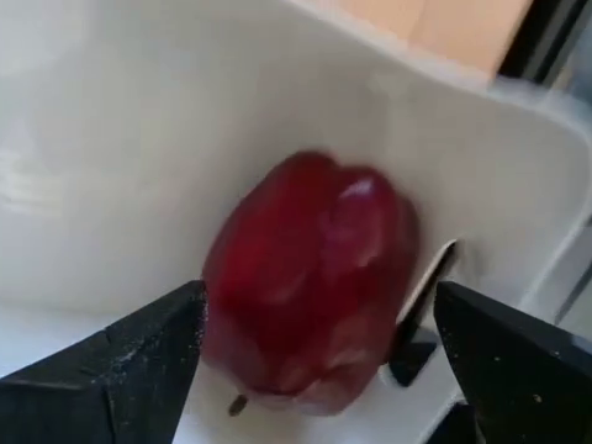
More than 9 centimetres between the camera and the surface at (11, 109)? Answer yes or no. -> Yes.
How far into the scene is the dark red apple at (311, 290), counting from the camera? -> 11.8 centimetres.
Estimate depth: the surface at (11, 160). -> 13.2 centimetres.
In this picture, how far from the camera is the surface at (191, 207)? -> 16.1 centimetres.
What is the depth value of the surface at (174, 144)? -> 14.7 centimetres.
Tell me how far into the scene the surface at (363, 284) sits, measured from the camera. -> 12.2 centimetres.
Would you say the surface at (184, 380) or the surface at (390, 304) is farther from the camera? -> The surface at (390, 304).
